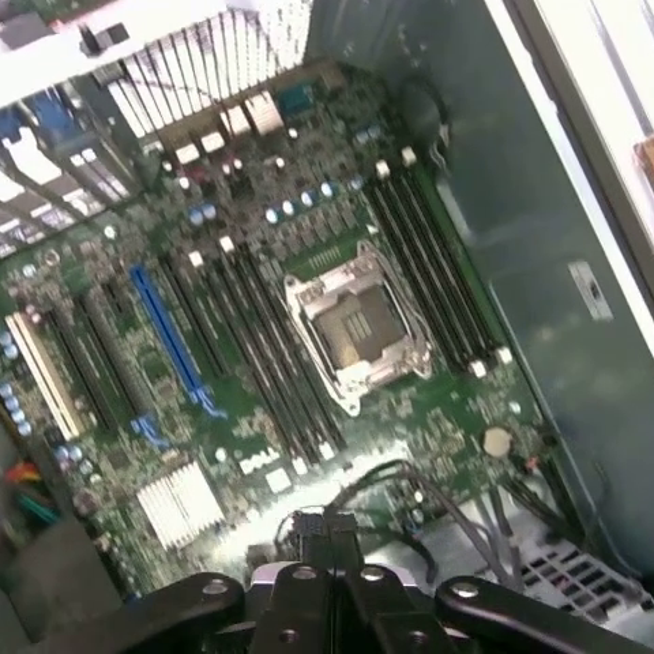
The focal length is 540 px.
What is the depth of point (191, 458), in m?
0.36
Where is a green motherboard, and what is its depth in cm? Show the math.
Position in the image: (270, 327)
Edges: (37, 441), (460, 248)
Apparent size = sqrt((460 - 37)^2 + (441 - 248)^2) = 465 px
Real size ≈ 31.2 cm
Distance = focal length * real size / apparent size = 540 * 31.2 / 465 = 36.2 cm
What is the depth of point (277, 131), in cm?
34.6
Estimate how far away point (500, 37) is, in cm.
22.5
